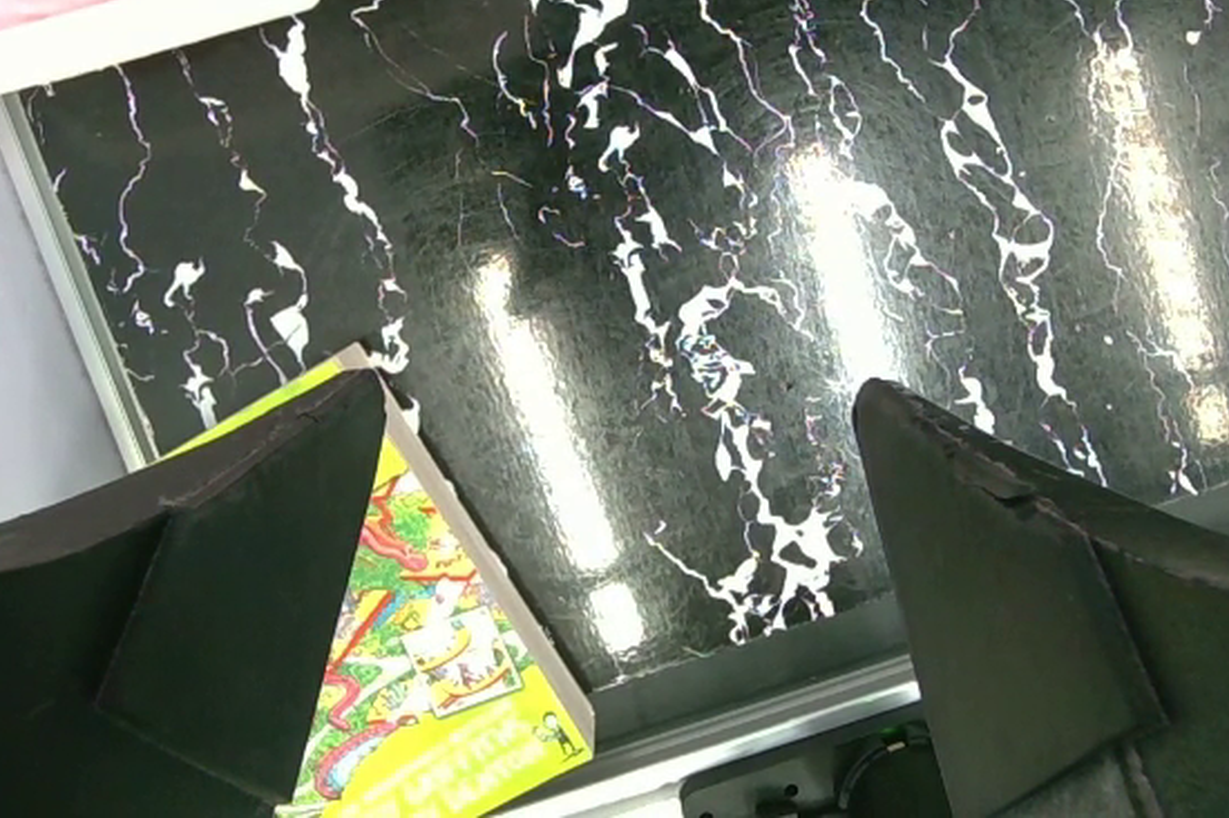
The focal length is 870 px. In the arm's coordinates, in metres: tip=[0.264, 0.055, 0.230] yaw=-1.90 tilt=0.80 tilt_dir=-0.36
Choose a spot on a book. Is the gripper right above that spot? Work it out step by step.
Book: at (452, 707)
Spot straight below the gripper: (608, 299)
Error right in the image ≈ -0.063 m
Error up in the image ≈ -0.167 m
Image right, in the arm's axes = (cos(yaw), sin(yaw)) = (cos(-1.90), sin(-1.90)) = (-0.323, -0.946)
Image up, in the arm's axes = (-sin(yaw), cos(yaw)) = (0.946, -0.323)
Move = error right × image right + error up × image up = -0.063 × (-0.323, -0.946) + (-0.167) × (0.946, -0.323) = (-0.138, 0.114) m
New position = tip + move = (0.264, 0.055) + (-0.138, 0.114) = (0.126, 0.169) m
Length of the move = √((-0.138)² + 0.114²) = 0.179 m
Lined up (within 0.02 m)? 0.179 ≥ 0.02, so no
